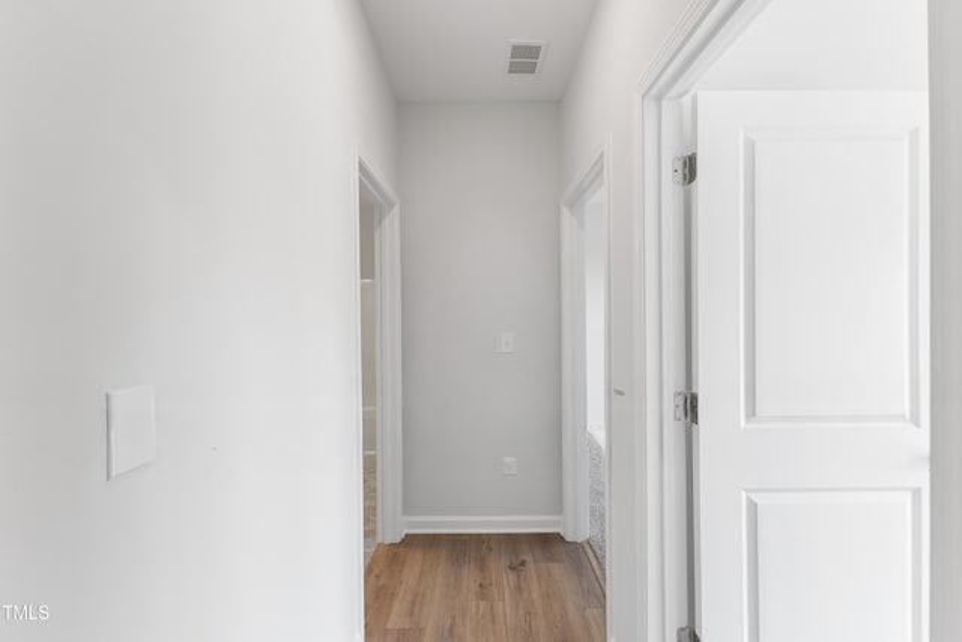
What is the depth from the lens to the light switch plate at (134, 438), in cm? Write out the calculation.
Edges: (130, 387), (131, 471)
Actual size across the view ≈ 11.5 cm
Size in pixels = √((131 − 130)² + (471 − 387)²) = 84 px
Focal length ≈ 560 px
Distance = focal length × actual size / size in pixels = 560 × 11.5 / 84 = 76.7 cm
